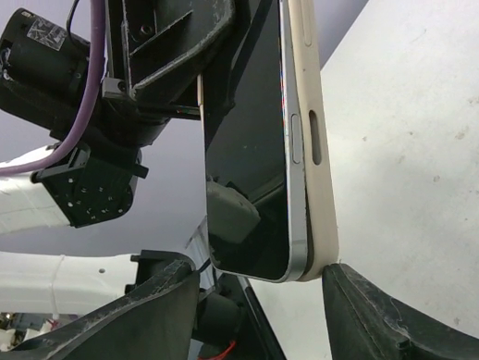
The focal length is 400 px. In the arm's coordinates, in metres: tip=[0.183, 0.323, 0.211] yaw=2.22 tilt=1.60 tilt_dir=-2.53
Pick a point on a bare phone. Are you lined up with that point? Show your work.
Bare phone: pixel (271, 205)
Where the gripper would land if lowered vertically: (262, 269)
Offset right in the image: about 0.016 m
Offset up in the image: about 0.015 m
Image right, in the arm's axes = (cos(yaw), sin(yaw)) = (cos(2.22), sin(2.22)) = (-0.605, 0.797)
Image up, in the arm's axes = (-sin(yaw), cos(yaw)) = (-0.797, -0.605)
Move = offset right * image right + offset up * image up = 0.016 * (-0.605, 0.797) + 0.015 * (-0.797, -0.605) = (-0.022, 0.004) m
Target = tip + move = (0.183, 0.323) + (-0.022, 0.004) = (0.161, 0.327) m
Distance to move = sqrt((-0.022)^2 + 0.004^2) = 0.022 m
Lined up (within 0.02 m)? 0.022 >= 0.02, so no
